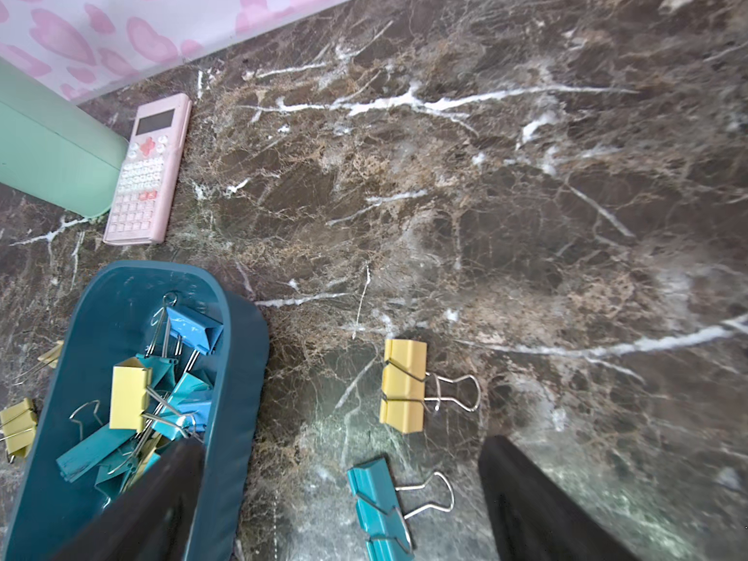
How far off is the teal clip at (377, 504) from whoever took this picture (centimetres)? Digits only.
18.7
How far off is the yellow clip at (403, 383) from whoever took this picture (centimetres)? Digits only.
19.8
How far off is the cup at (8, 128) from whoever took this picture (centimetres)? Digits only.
29.3
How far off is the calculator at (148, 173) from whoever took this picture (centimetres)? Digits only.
35.2
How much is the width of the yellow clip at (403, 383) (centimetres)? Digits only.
2.7
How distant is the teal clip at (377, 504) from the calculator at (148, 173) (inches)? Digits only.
14.1
